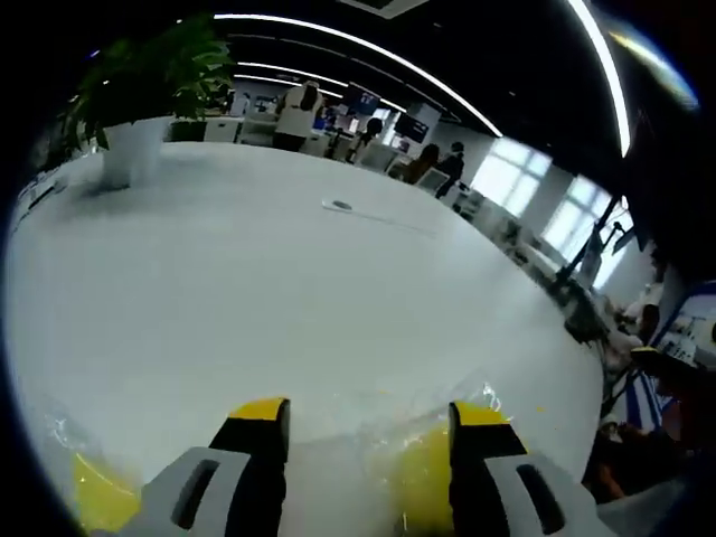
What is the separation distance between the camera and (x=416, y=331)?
0.797 feet

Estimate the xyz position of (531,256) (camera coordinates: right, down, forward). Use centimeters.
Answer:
(146.8, -31.3, 177.2)

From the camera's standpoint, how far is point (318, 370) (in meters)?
0.16

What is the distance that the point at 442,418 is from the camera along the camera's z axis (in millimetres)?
167

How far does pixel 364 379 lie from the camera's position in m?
0.17

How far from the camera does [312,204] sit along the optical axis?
0.40 meters

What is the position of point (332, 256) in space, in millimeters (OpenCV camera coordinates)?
(-46, -43, 289)

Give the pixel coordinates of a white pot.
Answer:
(132, 151)

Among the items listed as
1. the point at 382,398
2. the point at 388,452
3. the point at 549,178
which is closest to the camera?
the point at 388,452

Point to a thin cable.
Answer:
[386,220]

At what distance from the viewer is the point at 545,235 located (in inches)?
130.75

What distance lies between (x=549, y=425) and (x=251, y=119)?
132.99 inches

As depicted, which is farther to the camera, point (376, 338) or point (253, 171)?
point (253, 171)

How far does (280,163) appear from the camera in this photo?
56.5 centimetres

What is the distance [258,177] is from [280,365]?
432 millimetres

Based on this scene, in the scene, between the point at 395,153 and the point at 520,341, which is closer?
the point at 520,341

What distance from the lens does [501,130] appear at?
145.40 inches

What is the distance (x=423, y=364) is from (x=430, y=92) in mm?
5996

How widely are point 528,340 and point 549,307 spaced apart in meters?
0.37
